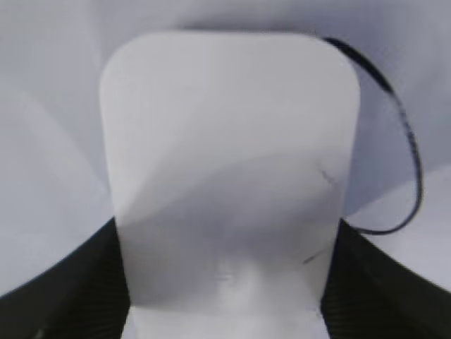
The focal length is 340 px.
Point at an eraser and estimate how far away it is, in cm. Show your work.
Pixel: (225, 141)
Opposite edges: (110, 185), (346, 185)
Apparent size = 346 - 110 = 236 px
Real size ≈ 6.1 cm
Distance from the camera = focal length × real size / apparent size = 340 × 6.1 / 236 = 8.8 cm
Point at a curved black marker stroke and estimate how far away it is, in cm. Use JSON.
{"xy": [417, 166], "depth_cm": 11.8}
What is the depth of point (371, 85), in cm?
10.6
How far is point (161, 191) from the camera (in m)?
0.090
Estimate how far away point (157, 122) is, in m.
0.084
